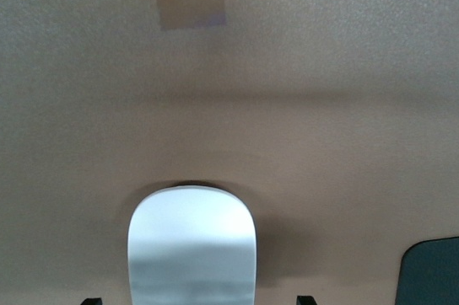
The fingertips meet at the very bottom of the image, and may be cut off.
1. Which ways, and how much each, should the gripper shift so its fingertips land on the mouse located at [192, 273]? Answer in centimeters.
0.4 cm to the left; 1.7 cm up; 0.5 cm back
